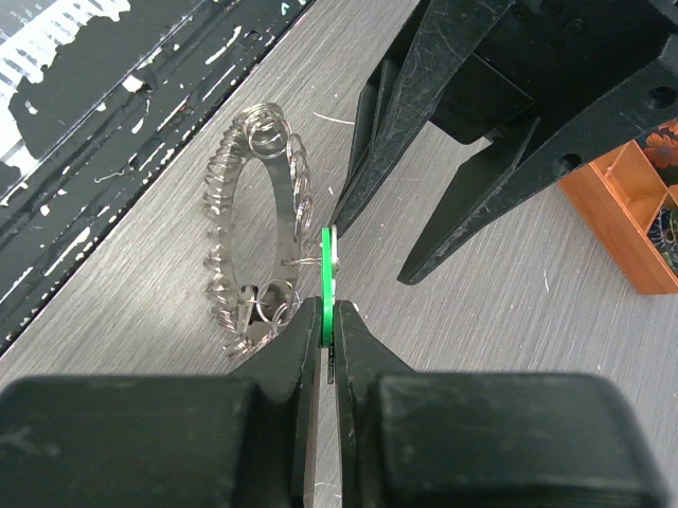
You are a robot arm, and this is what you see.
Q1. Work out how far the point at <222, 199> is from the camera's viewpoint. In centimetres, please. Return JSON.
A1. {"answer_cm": 32.1}

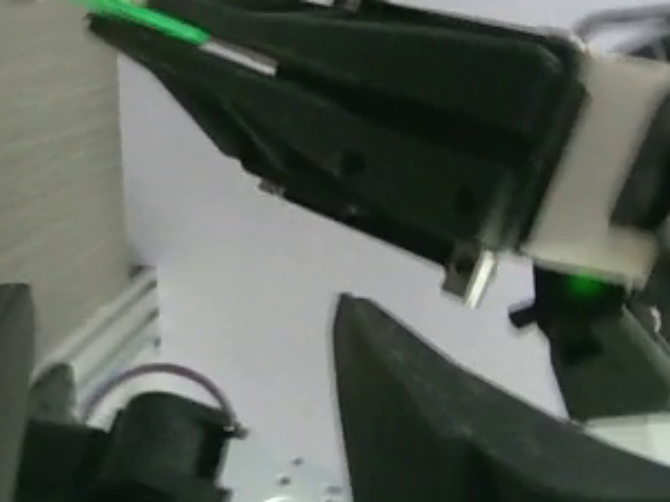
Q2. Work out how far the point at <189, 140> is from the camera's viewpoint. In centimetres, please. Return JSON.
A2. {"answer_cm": 78.5}

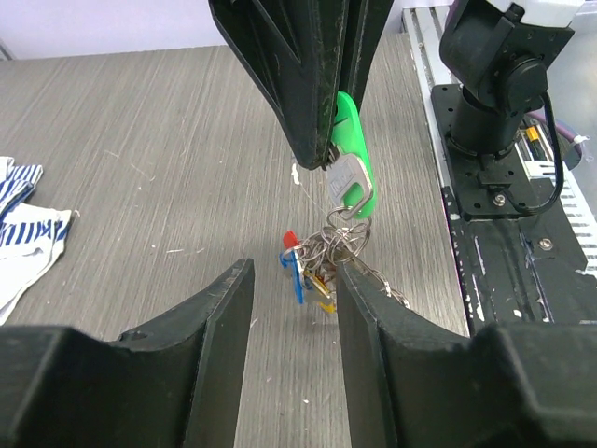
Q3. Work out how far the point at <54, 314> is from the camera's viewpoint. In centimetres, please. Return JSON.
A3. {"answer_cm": 33.7}

